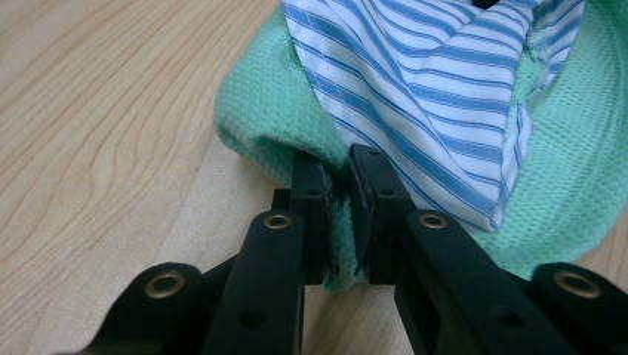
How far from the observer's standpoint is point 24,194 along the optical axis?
112 mm

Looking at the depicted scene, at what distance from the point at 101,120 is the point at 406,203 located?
119 mm

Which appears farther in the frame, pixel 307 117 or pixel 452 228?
pixel 307 117

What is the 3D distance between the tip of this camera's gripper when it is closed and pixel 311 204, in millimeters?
36

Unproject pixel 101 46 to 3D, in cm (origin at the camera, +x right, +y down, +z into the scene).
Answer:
(-9.3, -5.7, 13.9)

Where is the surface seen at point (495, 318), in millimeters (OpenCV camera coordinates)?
(27, 21, 48)

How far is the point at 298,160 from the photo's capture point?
0.305 ft

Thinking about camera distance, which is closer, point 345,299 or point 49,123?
point 345,299

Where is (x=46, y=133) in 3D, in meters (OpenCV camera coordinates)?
(-0.102, -0.017, 0.121)

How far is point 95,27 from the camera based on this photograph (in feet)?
0.470

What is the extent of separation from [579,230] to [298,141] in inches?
3.53

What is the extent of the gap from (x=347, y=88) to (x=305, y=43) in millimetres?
19

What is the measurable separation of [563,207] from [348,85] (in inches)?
3.09

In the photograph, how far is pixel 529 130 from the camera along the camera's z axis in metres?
0.109

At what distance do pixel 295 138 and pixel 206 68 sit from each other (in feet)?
0.232

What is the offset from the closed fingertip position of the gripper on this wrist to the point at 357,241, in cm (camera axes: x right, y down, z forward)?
(0.2, 1.5, -2.5)

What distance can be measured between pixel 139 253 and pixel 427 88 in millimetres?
113

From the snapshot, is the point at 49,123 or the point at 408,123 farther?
the point at 49,123

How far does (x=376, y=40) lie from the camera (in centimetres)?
11.3

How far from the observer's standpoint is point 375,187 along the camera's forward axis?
0.079 meters

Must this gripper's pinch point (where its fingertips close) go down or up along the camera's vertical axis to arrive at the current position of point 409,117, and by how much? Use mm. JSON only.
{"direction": "up", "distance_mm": 21}

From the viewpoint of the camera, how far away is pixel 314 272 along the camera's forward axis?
79mm

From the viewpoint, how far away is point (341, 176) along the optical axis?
99mm

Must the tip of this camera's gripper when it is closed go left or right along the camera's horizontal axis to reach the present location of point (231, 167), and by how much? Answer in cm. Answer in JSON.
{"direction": "left", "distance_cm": 4.0}

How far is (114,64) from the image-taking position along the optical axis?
13.5cm

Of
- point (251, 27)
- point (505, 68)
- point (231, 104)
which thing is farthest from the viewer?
point (251, 27)

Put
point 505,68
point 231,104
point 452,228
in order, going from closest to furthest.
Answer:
point 452,228 < point 231,104 < point 505,68
